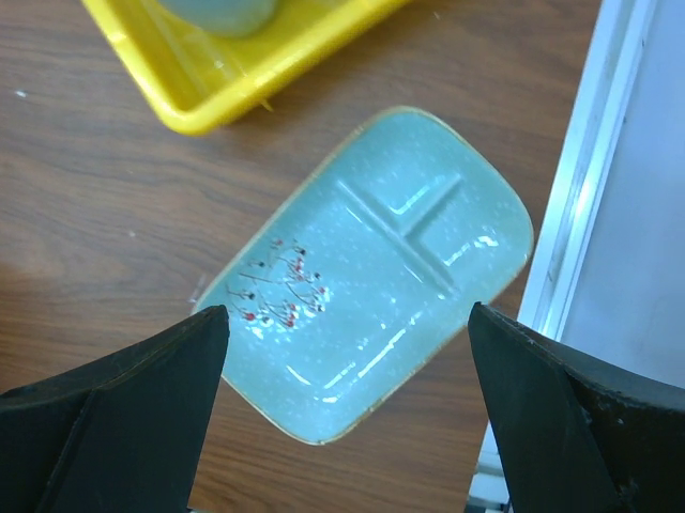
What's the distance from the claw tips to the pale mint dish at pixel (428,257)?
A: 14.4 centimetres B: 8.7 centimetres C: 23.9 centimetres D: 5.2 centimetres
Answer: A
